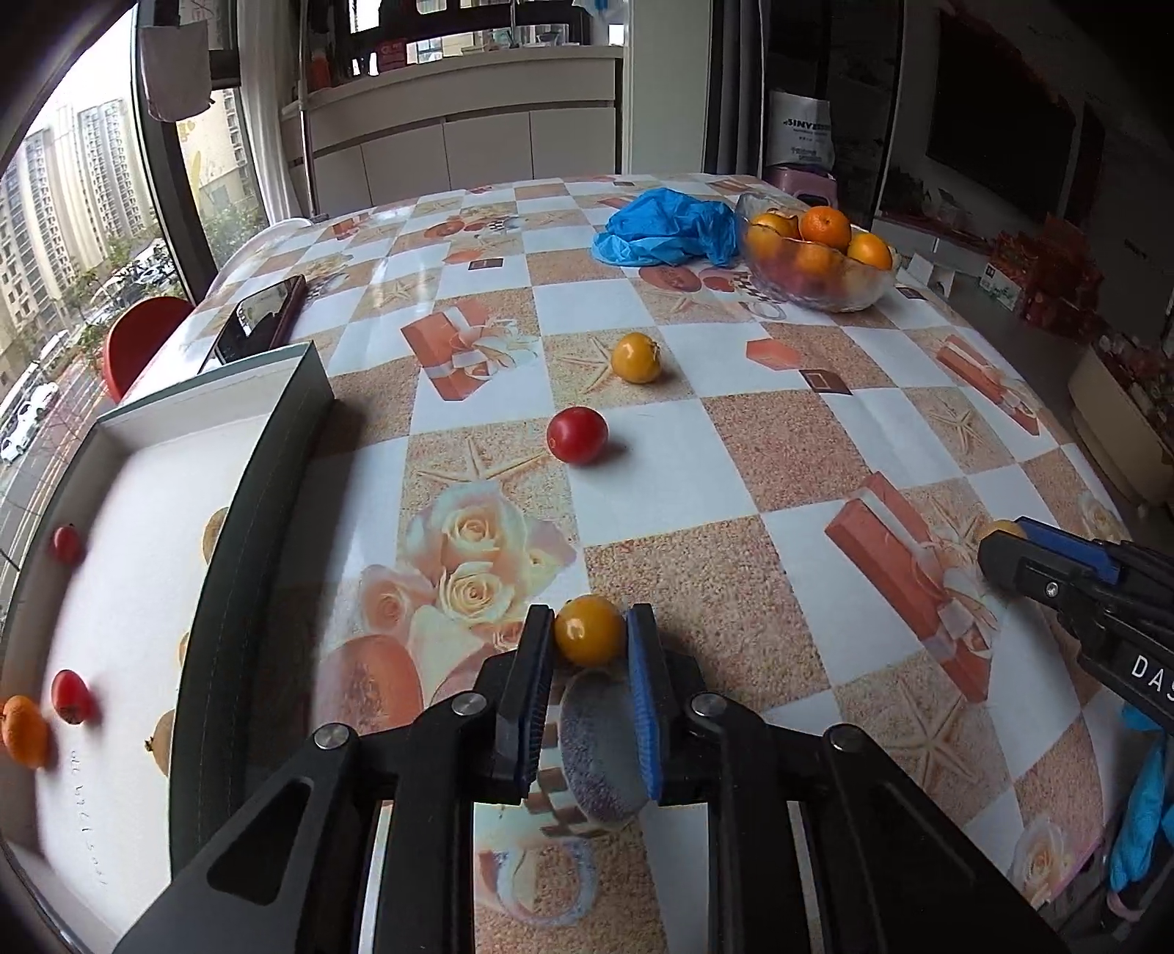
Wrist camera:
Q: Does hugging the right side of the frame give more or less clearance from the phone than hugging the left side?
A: more
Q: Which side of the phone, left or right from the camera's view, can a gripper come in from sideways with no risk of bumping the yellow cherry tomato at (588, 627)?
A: left
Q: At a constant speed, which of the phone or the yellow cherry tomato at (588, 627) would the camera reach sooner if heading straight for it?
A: the yellow cherry tomato
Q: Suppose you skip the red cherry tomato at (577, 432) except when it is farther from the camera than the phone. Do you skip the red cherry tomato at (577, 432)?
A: yes
